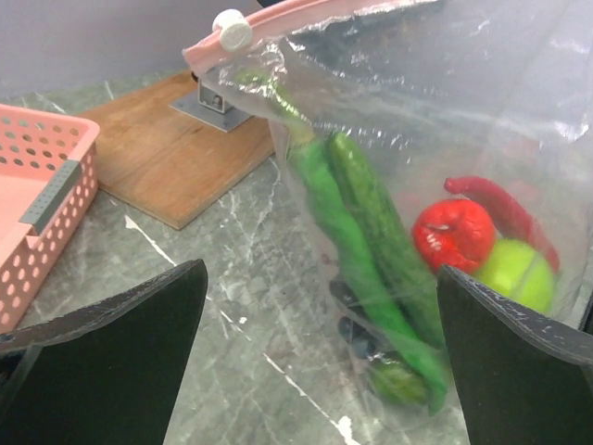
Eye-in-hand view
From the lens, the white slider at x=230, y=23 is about 18.2 centimeters away.
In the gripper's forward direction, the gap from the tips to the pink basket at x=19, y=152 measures 22.4 centimeters.
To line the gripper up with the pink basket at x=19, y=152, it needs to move 31.6 centimeters left.
